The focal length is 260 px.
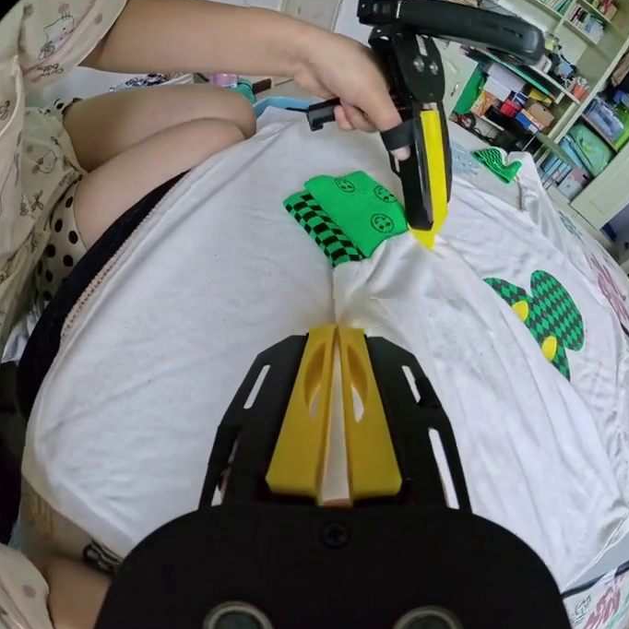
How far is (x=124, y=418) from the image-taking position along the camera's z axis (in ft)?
0.484

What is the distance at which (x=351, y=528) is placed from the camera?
0.136 ft

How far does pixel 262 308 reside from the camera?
19.9 centimetres

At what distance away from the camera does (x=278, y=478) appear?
0.191 feet

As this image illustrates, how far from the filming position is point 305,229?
23.3 cm

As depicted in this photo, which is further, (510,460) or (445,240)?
(445,240)

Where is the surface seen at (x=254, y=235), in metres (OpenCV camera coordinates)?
(-0.055, -0.071, 0.227)

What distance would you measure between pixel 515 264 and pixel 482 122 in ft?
8.184

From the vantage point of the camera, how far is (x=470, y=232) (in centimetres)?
29.3

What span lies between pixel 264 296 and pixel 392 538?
0.184 meters

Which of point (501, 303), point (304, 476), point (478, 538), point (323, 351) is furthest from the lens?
point (501, 303)

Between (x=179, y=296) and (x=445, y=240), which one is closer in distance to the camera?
(x=179, y=296)

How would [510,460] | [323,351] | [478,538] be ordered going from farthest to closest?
[510,460] > [323,351] > [478,538]

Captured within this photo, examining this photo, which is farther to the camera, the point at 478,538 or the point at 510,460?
the point at 510,460

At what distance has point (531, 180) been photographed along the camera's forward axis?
1.531 ft

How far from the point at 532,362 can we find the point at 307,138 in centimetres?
39.8

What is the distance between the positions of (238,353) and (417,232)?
0.197 m

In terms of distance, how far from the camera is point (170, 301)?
0.623ft

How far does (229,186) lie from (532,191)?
683mm

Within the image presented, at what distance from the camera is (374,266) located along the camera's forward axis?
0.718 ft

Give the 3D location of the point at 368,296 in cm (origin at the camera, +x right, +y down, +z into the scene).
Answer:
(4.3, -1.5, 20.6)

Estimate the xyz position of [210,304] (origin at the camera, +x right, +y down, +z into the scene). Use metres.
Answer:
(-0.080, -0.008, 0.193)

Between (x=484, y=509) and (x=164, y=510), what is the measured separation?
242 millimetres
